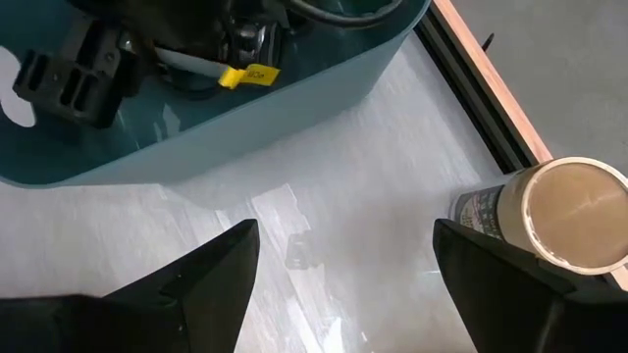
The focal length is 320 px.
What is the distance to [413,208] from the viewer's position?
0.270m

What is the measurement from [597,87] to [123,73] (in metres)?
1.442

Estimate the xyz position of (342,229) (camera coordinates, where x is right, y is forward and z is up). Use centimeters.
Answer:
(1.9, 27.1, -4.4)

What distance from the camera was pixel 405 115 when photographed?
0.283 metres

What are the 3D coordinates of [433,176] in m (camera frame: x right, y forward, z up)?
(0.097, 0.274, 0.002)

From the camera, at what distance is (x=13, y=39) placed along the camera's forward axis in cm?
21.4

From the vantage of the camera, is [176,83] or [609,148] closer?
[176,83]

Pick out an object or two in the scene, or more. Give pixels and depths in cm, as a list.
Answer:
- tan lid (564, 226): 16.2 cm

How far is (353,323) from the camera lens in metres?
0.260

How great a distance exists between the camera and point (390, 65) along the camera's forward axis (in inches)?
11.44

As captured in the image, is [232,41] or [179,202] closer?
[232,41]

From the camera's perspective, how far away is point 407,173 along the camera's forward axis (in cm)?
27.5

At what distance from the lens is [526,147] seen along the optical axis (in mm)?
262

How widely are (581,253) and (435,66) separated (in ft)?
0.634

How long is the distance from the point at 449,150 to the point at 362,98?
0.089 metres

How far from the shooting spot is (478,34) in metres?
1.158

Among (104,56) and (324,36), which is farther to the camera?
(324,36)
